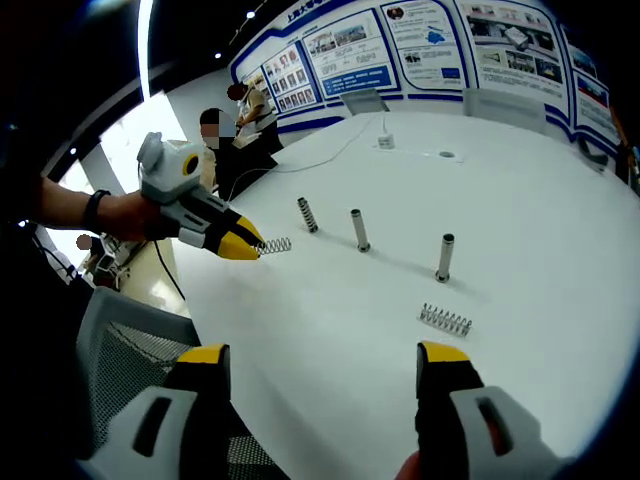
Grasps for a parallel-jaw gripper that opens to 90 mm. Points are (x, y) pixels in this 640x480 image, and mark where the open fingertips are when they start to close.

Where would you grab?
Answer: [[437, 336], [452, 307]]

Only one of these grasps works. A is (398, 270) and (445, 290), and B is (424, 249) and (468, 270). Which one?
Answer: B

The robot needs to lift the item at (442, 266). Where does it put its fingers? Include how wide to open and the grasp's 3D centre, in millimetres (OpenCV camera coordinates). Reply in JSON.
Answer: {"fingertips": [[423, 251], [467, 269]], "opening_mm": 51, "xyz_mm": [120, 13, 183]}

